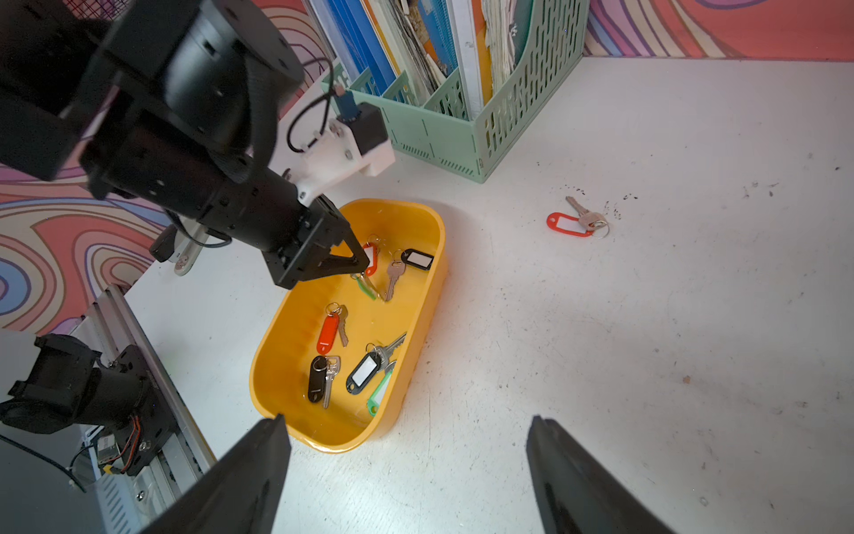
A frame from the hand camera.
For a student exercise: find the displacement, in the gripper frame, from the fingertips to the mint file organiser at (462, 138). Measure in inches. Just the number. Use signs: + is right and up and forward.
Answer:
+2.2, +2.2, +12.9
For this image, determine the depth of the storage box at (286, 366). Measure in inches. Just the number.
Answer:
13.7
Determine if the end effector, advanced 23 inches along its pointing direction, would still be short of the red-tagged key at (574, 222).
Answer:
no
Sideways adjustment for the storage box at (286, 366) (inches)? Just the number. Use signs: + is right.
Answer:
-5.9
Would the gripper have to move left or right to meet the red-tagged key at (574, 222)?
Answer:
right
